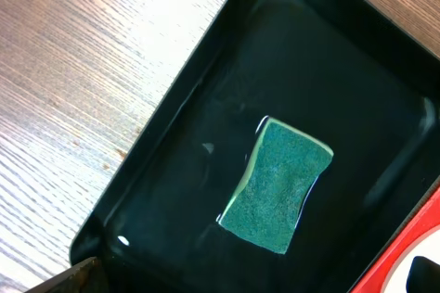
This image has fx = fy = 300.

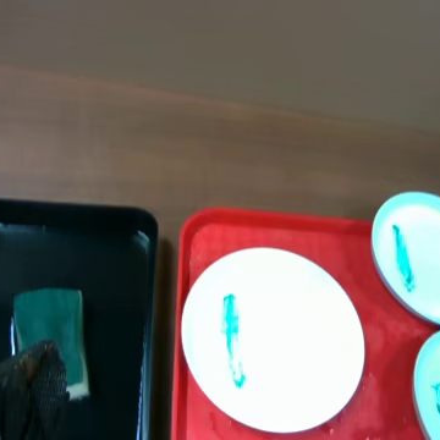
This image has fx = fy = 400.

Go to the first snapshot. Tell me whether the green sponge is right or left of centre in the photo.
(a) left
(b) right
b
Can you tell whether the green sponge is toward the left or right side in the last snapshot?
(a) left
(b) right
a
